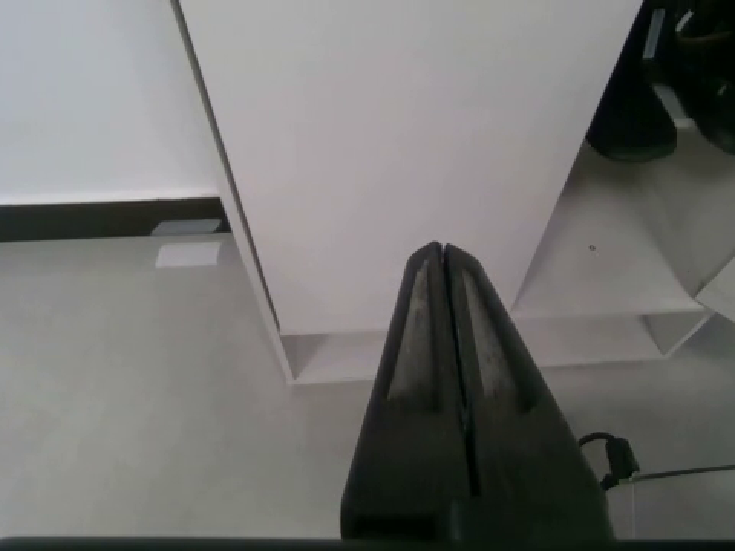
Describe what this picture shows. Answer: A dark gripper is held in front of a white cabinet with an open section on the right holding black items, with a grey floor below and a black cable at the lower right.
Work out how far the floor seen at x=98, y=398 is from the camera's viewpoint. Answer: Somewhere near 58.1 centimeters.
ok so the surface at x=623, y=178 and the surface at x=388, y=72, which one is further away from the camera in this shot Answer: The surface at x=623, y=178 is deeper.
What's the distance to the dark skirting strip seen at x=51, y=222 from the camera position? Answer: Around 68.8 centimeters.
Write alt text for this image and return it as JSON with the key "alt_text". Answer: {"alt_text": "A dark robot gripper pointing towards a white cabinet standing on a grey floor"}
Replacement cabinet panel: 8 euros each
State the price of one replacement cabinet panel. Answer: 8 euros
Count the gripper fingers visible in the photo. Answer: There are two gripper fingers.
